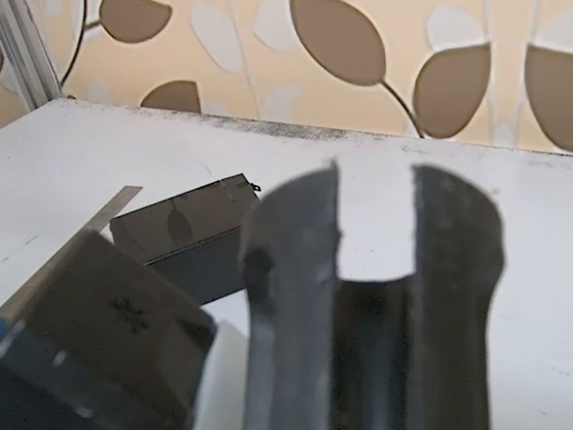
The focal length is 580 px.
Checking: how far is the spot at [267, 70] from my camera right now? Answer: 617 mm
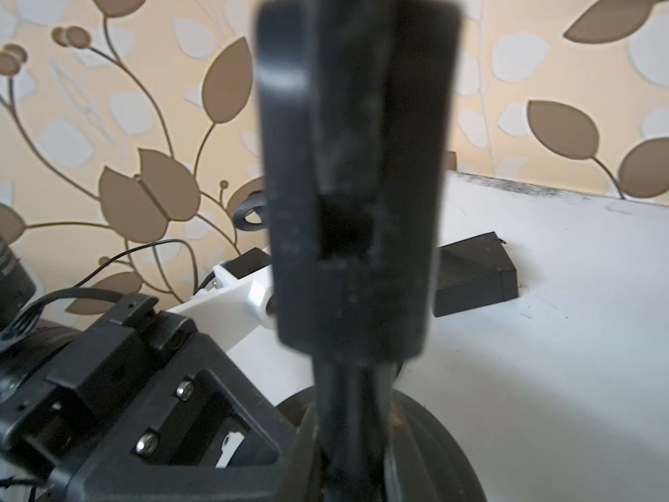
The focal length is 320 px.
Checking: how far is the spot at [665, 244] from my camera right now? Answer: 349 mm
